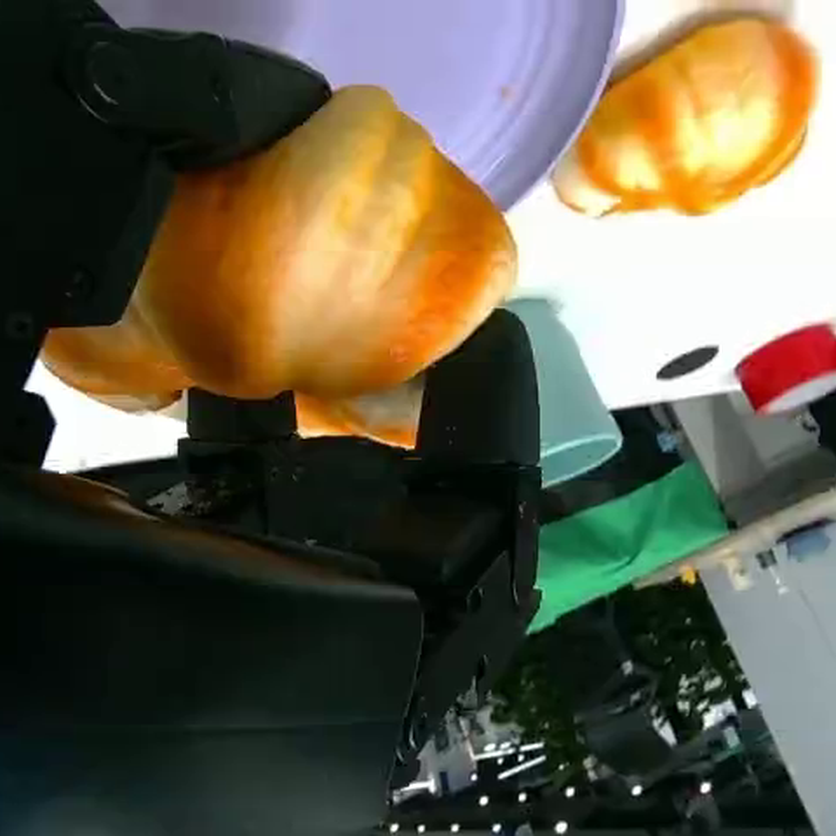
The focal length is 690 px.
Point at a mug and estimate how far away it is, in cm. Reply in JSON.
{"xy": [565, 408], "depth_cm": 36.3}
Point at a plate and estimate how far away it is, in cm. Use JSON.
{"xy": [453, 68], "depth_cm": 22.7}
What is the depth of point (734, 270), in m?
0.45
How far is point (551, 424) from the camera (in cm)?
35.8
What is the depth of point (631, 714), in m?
2.07
